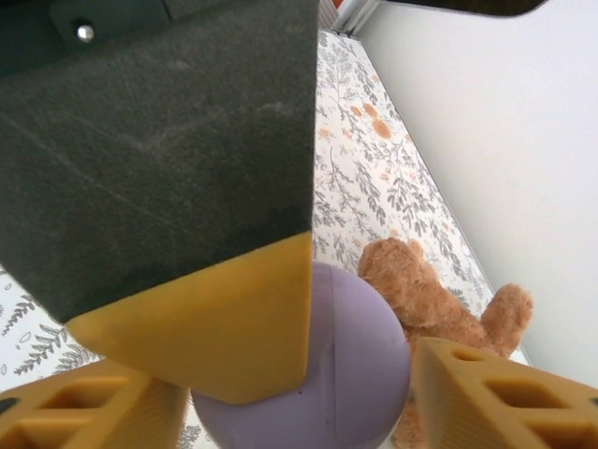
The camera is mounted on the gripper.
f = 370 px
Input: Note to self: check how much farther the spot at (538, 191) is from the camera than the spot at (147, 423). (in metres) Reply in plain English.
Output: The distance from the camera to the spot at (538, 191) minus the distance to the spot at (147, 423) comes out to 0.497 m.
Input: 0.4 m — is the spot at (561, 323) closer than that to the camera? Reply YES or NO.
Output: NO
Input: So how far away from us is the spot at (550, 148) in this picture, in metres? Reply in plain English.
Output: The spot at (550, 148) is at a depth of 0.547 m.
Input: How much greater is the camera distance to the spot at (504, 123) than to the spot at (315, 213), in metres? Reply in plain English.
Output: Seen from the camera, the spot at (504, 123) lies further off than the spot at (315, 213) by about 0.136 m.
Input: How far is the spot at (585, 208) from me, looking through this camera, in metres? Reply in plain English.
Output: Seen from the camera, the spot at (585, 208) lies at a depth of 0.520 m.
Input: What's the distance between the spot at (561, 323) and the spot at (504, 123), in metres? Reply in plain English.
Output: Taking depth into account, the spot at (561, 323) and the spot at (504, 123) are 0.326 m apart.
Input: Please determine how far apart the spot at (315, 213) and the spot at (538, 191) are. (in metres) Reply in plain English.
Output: As the crow flies, the spot at (315, 213) to the spot at (538, 191) is 0.368 m.
